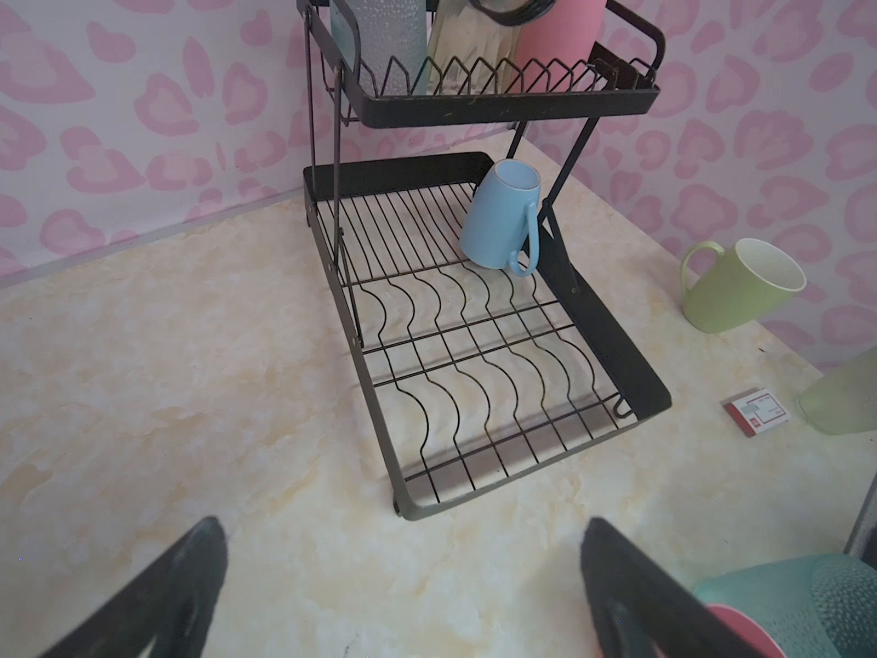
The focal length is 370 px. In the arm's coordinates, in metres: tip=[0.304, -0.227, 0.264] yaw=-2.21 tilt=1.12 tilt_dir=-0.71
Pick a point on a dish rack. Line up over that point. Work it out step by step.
Dish rack: at (502, 371)
Going straight down, the gripper lands at: (354, 595)
Offset right in the picture ≈ 0.150 m
Offset up in the picture ≈ 0.192 m
Picture right, in the arm's axes = (cos(yaw), sin(yaw)) = (cos(-2.21), sin(-2.21)) = (-0.597, -0.803)
Picture up, in the arm's axes = (-sin(yaw), cos(yaw)) = (0.803, -0.597)
Move = offset right * picture right + offset up * picture up = 0.150 * (-0.597, -0.803) + 0.192 * (0.803, -0.597) = (0.065, -0.235) m
Goal = tip + move = (0.304, -0.227) + (0.065, -0.235) = (0.369, -0.462) m
Distance to move = sqrt(0.065^2 + (-0.235)^2) = 0.244 m
Already lined up (within 0.02 m)? 0.244 >= 0.02, so no
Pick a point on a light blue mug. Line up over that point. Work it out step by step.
Light blue mug: at (502, 215)
Going straight down, the gripper lands at: (354, 595)
Offset right in the picture ≈ 0.144 m
Offset up in the picture ≈ 0.340 m
Picture right, in the arm's axes = (cos(yaw), sin(yaw)) = (cos(-2.21), sin(-2.21)) = (-0.597, -0.803)
Picture up, in the arm's axes = (-sin(yaw), cos(yaw)) = (0.803, -0.597)
Move = offset right * picture right + offset up * picture up = 0.144 * (-0.597, -0.803) + 0.340 * (0.803, -0.597) = (0.187, -0.319) m
Goal = tip + move = (0.304, -0.227) + (0.187, -0.319) = (0.491, -0.546) m
Distance to move = sqrt(0.187^2 + (-0.319)^2) = 0.370 m
Already lined up (within 0.02 m)? 0.370 >= 0.02, so no
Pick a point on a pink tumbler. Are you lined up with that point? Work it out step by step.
Pink tumbler: at (561, 35)
Going straight down, the gripper lands at: (354, 595)
Offset right in the picture ≈ 0.138 m
Offset up in the picture ≈ 0.359 m
Picture right, in the arm's axes = (cos(yaw), sin(yaw)) = (cos(-2.21), sin(-2.21)) = (-0.597, -0.803)
Picture up, in the arm's axes = (-sin(yaw), cos(yaw)) = (0.803, -0.597)
Move = offset right * picture right + offset up * picture up = 0.138 * (-0.597, -0.803) + 0.359 * (0.803, -0.597) = (0.206, -0.325) m
Goal = tip + move = (0.304, -0.227) + (0.206, -0.325) = (0.510, -0.552) m
Distance to move = sqrt(0.206^2 + (-0.325)^2) = 0.385 m
Lined up (within 0.02 m)? 0.385 >= 0.02, so no
